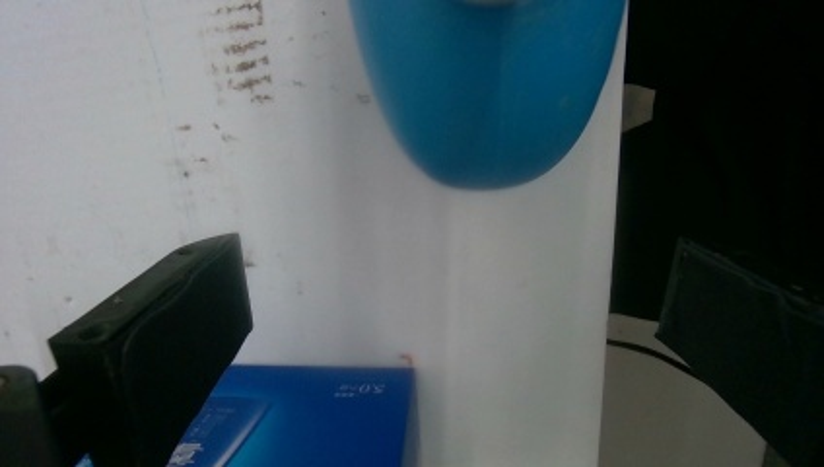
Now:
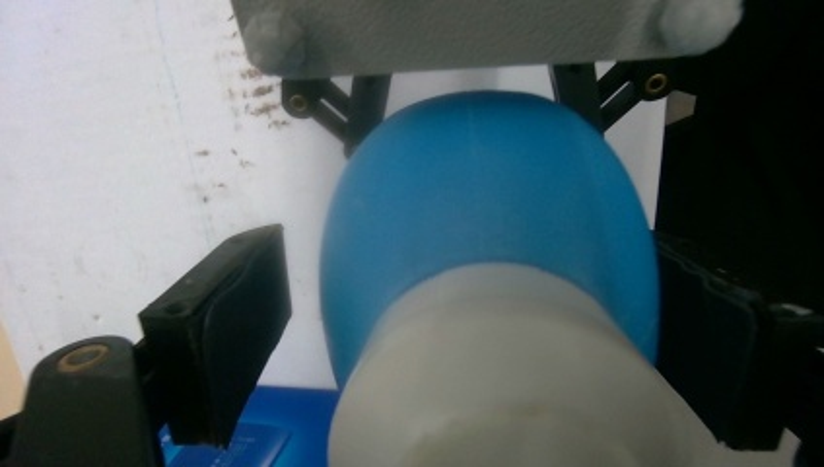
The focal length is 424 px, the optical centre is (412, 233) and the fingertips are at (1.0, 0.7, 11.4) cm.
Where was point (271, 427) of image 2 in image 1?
[250, 399]
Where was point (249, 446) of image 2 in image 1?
[229, 416]
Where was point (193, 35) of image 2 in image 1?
[177, 11]
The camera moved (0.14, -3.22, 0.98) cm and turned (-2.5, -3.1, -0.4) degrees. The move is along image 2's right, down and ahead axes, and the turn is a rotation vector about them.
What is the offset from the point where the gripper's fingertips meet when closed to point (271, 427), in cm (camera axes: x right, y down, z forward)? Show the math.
Same point in image 1: (250, 399)
Lens distortion: small
With the camera's turn undone = (250, 399) rotated by (2.5, 3.1, 0.4) degrees = (277, 374)
Disparity in y = 374 - 427 = -53 px
Pixels from centre = 374 - 233 = 141 px
Depth = (focal length · move down - pixels from centre · move ahead) / disparity = (424 · (-3.22) - 141 · 0.98) / (-53) = (-1365.28 - 138.18) / (-53) = -1503.46 / (-53) = 28.4 cm
Right of the camera = (x - centre x) · depth / focal length = (271 - 412) · 28.4 / 424 = -9.4 cm
Down from the camera = (y - centre y) · depth / focal length = (427 - 233) · 28.4 / 424 = 13.0 cm
Offset = (right, down, depth) - fingertips = (-9.4, 13.0, 28.4) - (1.0, 0.7, 11.4) = (-10.4, 12.3, 17.0) cm
Is that point where the fingertips would close? no
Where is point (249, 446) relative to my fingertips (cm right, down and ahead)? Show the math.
Same point in image 1: (229, 416)
Lens distortion: small
With the camera's turn undone = (229, 416) rotated by (2.5, 3.1, 0.4) degrees = (257, 390)
Disparity in y = 390 - 446 = -56 px
Pixels from centre = 390 - 233 = 157 px
Depth = (focal length · move down - pixels from centre · move ahead) / disparity = (424 · (-3.22) - 157 · 0.98) / (-56) = (-1365.28 - 153.86) / (-56) = -1519.14 / (-56) = 27.1 cm
Right of the camera = (x - centre x) · depth / focal length = (249 - 412) · 27.1 / 424 = -10.4 cm
Down from the camera = (y - centre y) · depth / focal length = (446 - 233) · 27.1 / 424 = 13.6 cm
Offset = (right, down, depth) - fingertips = (-10.4, 13.6, 27.1) - (1.0, 0.7, 11.4) = (-11.4, 12.9, 15.7) cm
Is that point where the fingertips would close? no
